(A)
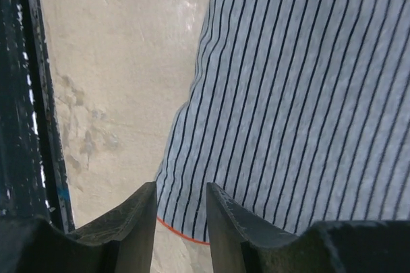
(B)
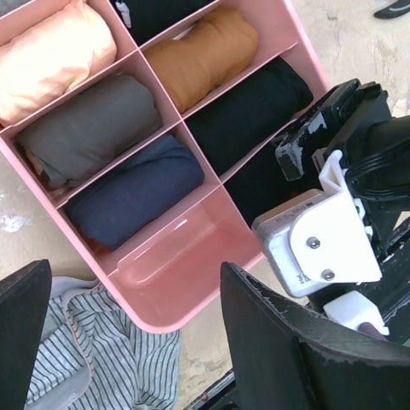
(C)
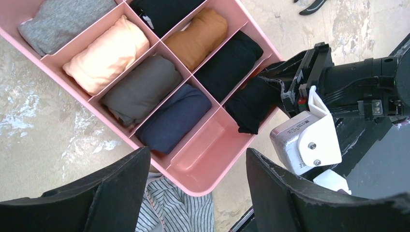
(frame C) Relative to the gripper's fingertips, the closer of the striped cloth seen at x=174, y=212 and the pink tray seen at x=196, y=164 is the pink tray.
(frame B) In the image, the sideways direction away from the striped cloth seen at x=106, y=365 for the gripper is right.
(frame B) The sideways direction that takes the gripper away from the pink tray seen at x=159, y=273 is left.
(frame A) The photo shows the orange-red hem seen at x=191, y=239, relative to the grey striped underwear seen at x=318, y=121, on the left.
